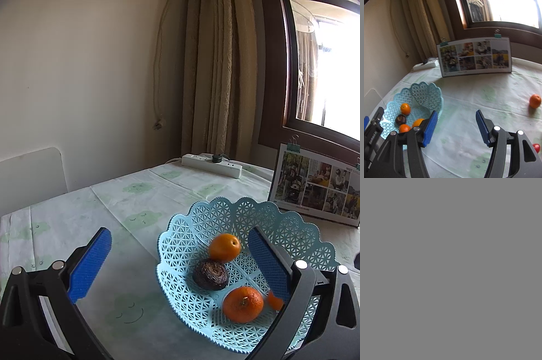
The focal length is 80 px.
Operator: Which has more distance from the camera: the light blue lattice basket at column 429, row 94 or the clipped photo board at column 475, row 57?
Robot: Comparing how far the clipped photo board at column 475, row 57 and the light blue lattice basket at column 429, row 94 are from the camera, the farther is the clipped photo board.
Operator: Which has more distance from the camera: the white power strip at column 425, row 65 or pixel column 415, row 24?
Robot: Comparing how far pixel column 415, row 24 and the white power strip at column 425, row 65 are from the camera, the farther is pixel column 415, row 24.
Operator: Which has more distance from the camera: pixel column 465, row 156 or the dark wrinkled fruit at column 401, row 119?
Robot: Comparing how far the dark wrinkled fruit at column 401, row 119 and pixel column 465, row 156 are from the camera, the farther is the dark wrinkled fruit at column 401, row 119.
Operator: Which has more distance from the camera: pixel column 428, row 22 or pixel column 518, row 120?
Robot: Comparing how far pixel column 518, row 120 and pixel column 428, row 22 are from the camera, the farther is pixel column 428, row 22.
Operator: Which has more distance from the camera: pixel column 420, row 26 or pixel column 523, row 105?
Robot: Comparing how far pixel column 523, row 105 and pixel column 420, row 26 are from the camera, the farther is pixel column 420, row 26.
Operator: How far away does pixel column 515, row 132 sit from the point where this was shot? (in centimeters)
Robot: Pixel column 515, row 132 appears at a camera distance of 12.5 cm.
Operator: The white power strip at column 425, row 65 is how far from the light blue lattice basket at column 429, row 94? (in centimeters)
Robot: The white power strip at column 425, row 65 lies at a distance from the light blue lattice basket at column 429, row 94 of about 29.7 cm.
